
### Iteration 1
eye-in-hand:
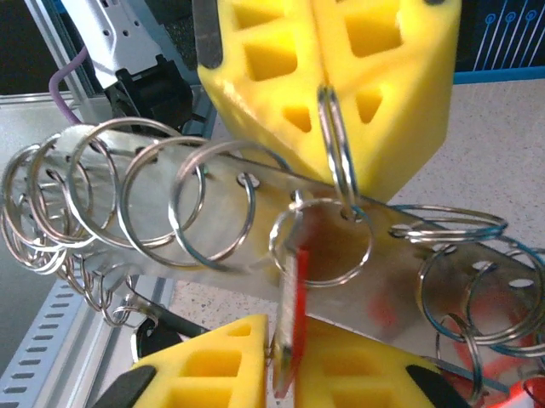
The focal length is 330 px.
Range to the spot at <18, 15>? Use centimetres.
The camera is 60.6 cm from the spot at <18, 15>.
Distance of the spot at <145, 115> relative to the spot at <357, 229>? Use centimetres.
Somewhere around 33.7 cm.
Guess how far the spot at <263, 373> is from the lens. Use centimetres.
I'd estimate 6.3 cm.
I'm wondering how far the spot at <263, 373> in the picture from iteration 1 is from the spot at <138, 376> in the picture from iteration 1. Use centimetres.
Estimated: 2.3 cm.

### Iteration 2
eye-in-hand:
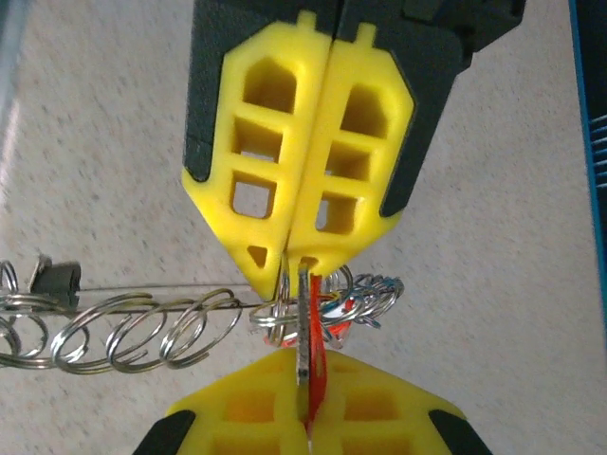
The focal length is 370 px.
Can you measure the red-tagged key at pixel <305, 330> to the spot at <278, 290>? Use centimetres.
About 2.2 cm.

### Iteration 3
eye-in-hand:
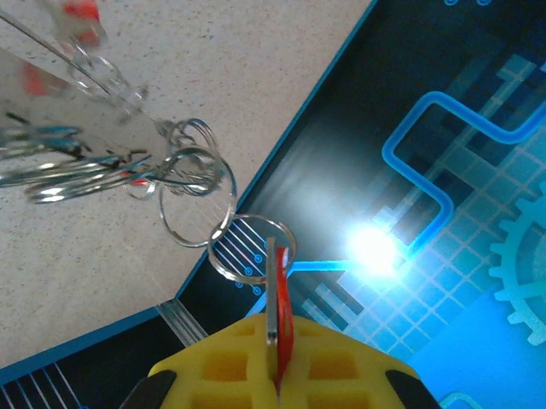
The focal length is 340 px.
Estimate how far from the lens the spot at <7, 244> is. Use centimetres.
31.6 cm from the camera.

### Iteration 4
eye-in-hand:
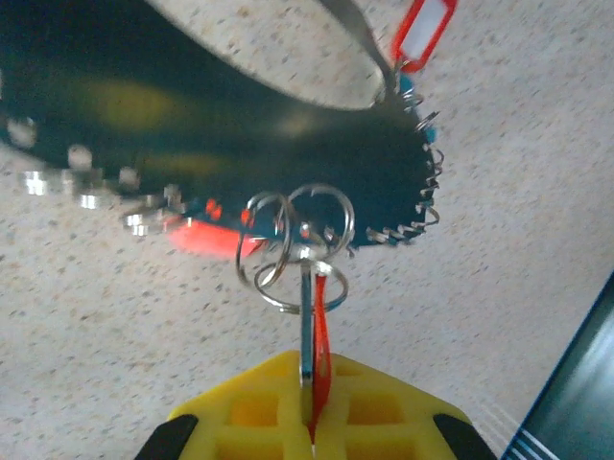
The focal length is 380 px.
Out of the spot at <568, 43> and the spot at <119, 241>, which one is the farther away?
That's the spot at <568, 43>.
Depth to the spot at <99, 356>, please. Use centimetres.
Around 17.5 cm.
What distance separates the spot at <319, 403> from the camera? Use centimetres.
Its depth is about 6.6 cm.

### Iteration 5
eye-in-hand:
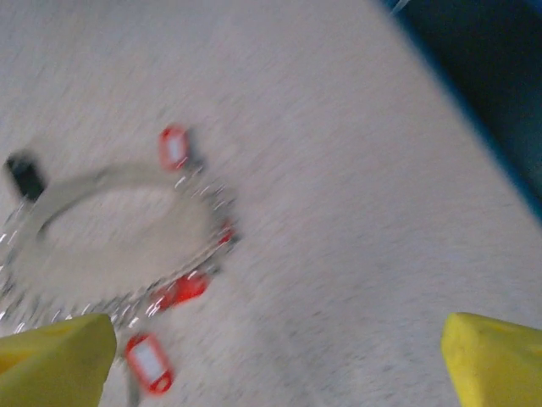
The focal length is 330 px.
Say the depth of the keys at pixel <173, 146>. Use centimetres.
Looks like 33.2 cm.
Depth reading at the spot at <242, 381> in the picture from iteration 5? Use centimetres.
I'd say 27.2 cm.
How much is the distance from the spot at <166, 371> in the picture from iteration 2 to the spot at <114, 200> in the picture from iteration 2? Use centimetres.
It's about 13.5 cm.
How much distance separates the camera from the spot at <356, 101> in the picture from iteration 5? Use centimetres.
I'd estimate 44.6 cm.
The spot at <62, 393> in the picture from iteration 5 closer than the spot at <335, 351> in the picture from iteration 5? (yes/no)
Yes.
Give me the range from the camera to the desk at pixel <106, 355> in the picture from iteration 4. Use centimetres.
17.7 cm.
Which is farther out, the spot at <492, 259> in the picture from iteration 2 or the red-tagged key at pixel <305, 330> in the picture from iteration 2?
The spot at <492, 259> in the picture from iteration 2, it's more distant.
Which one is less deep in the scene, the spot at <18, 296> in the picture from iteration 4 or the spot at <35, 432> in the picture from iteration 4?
The spot at <18, 296> in the picture from iteration 4 is closer.
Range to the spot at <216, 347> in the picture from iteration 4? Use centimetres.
20.6 cm.
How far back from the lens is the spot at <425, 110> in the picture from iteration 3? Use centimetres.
51.8 cm or so.
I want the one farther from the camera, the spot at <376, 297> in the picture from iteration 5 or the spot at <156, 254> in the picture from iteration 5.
The spot at <376, 297> in the picture from iteration 5 is the more distant one.
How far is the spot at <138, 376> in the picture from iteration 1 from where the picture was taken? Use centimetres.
Estimated at 6.1 cm.
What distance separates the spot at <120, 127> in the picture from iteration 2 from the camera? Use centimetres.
Around 29.2 cm.
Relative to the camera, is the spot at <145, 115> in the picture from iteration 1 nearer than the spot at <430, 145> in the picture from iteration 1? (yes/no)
No.
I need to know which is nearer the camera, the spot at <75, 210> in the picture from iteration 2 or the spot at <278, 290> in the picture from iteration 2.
The spot at <278, 290> in the picture from iteration 2 is in front.
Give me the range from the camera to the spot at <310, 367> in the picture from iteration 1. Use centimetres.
Approximately 6.3 cm.
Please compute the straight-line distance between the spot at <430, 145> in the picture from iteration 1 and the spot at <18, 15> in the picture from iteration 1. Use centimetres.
Estimated: 80.7 cm.
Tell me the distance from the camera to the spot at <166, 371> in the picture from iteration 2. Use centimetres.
Approximately 27.8 cm.
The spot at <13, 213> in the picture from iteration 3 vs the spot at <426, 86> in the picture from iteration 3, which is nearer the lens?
The spot at <13, 213> in the picture from iteration 3, it seems.
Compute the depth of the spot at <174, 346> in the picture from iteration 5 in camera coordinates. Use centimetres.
The camera is 26.6 cm from the spot at <174, 346> in the picture from iteration 5.
